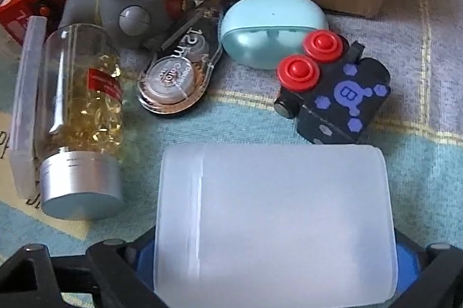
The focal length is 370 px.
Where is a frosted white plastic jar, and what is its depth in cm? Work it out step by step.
Location: (273, 226)
Endpoints: (155, 228), (394, 228)
Size in the image = 394 - 155 = 239 px
Real size ≈ 7.5 cm
Depth = focal length × real size / size in the image = 370 × 7.5 / 239 = 11.6 cm
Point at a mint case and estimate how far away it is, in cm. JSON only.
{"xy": [272, 34], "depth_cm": 18.8}
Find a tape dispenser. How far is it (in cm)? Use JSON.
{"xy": [178, 77], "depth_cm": 18.7}
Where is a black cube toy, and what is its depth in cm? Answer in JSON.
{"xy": [336, 93], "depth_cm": 16.3}
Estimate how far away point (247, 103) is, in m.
0.193
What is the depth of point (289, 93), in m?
0.169
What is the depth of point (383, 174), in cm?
11.9
